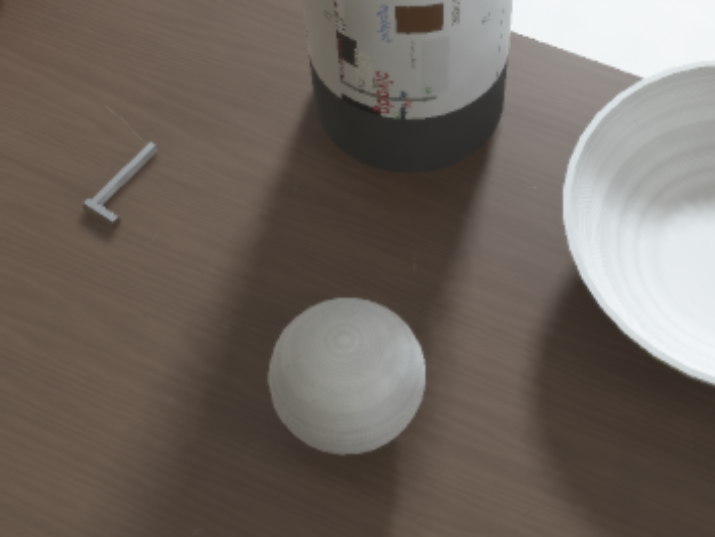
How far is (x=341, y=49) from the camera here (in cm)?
52.3

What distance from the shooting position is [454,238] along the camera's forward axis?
1.844 feet

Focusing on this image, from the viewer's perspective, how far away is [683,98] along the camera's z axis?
0.561m

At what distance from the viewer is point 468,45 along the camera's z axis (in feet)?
1.690

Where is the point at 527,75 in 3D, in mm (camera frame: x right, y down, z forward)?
(80, -91, 606)

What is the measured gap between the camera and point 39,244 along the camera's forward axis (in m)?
0.569

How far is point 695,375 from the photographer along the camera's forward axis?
47.9 centimetres

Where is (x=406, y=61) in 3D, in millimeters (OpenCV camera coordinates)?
(19, -82, 514)

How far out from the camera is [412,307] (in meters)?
0.546

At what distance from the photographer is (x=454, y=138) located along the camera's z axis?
56.5 cm

